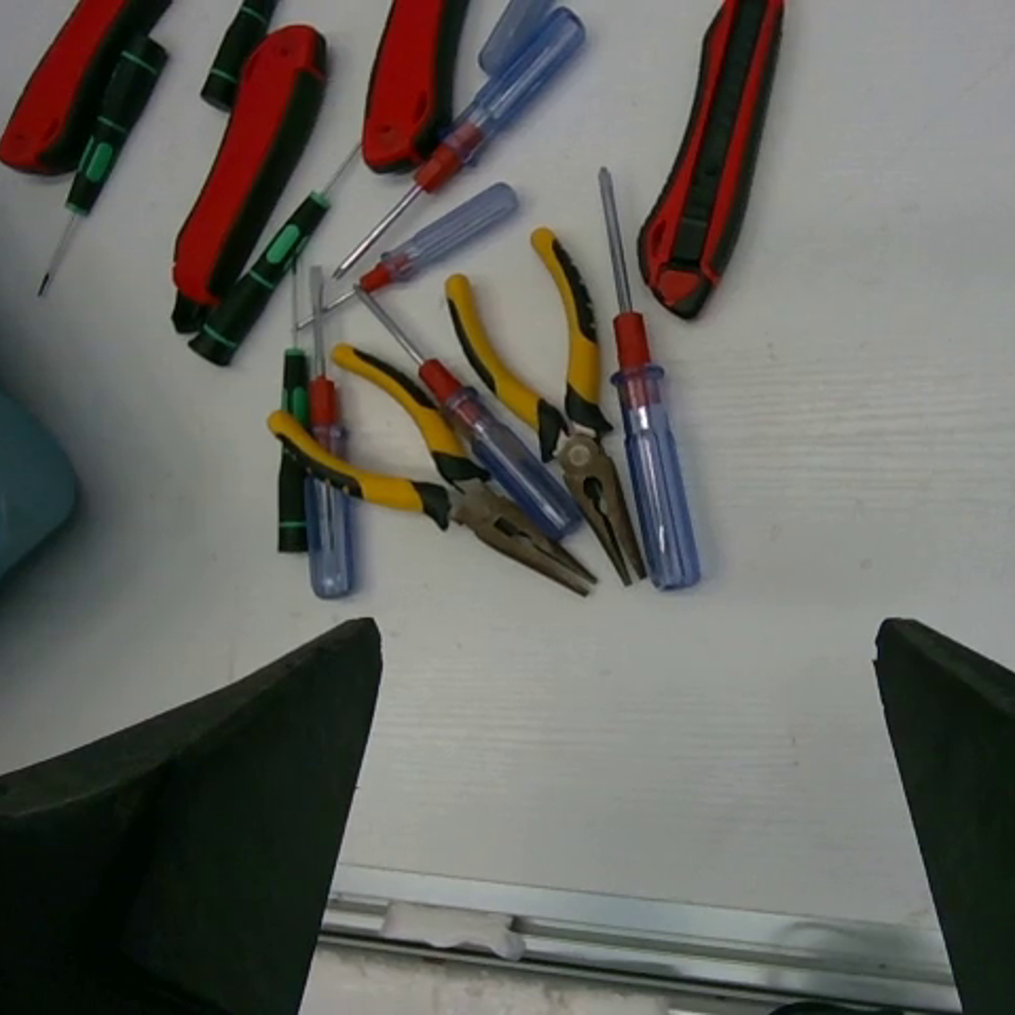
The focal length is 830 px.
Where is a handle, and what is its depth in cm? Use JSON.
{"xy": [692, 231], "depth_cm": 34.8}
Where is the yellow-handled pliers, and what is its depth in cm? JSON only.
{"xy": [569, 438], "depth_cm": 36.6}
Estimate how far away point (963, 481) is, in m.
0.34
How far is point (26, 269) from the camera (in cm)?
44.8
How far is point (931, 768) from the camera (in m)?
0.12
